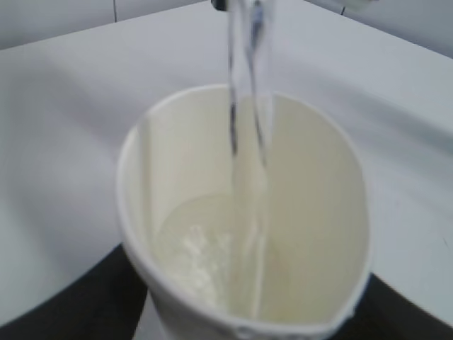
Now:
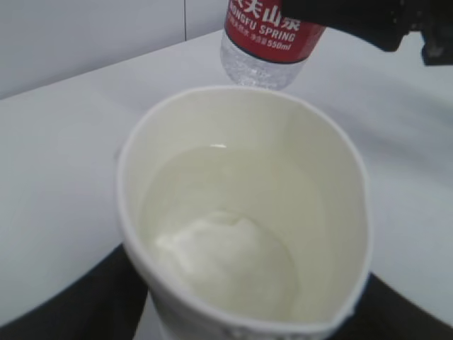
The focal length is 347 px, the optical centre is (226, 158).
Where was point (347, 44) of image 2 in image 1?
[285, 35]
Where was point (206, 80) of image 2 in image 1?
[132, 64]
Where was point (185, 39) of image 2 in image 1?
[116, 20]
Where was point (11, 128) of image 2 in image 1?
out of view
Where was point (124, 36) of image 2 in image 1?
[37, 11]
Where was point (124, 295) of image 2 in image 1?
on the gripper
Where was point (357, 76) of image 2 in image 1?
[292, 67]
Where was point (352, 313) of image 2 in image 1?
on the gripper
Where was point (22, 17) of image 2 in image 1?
out of view
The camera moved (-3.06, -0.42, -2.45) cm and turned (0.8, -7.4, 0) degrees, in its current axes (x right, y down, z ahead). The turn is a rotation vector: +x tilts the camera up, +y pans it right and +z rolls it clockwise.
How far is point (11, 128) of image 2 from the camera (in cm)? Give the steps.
In image 1: out of view, so can't triangulate
Depth by eye ≈ 35.3 cm
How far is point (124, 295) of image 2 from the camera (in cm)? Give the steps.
In image 1: it moves with the camera, so can't triangulate
Depth by eye ≈ 9.4 cm
